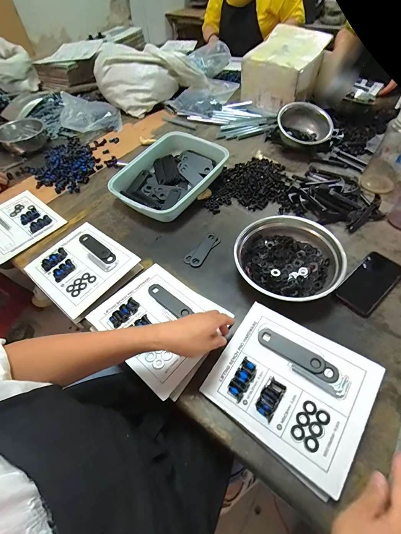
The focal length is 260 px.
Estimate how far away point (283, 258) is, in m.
0.526
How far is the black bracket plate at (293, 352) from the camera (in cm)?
43.4
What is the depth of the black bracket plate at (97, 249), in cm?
62.2
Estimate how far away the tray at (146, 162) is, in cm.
75.7
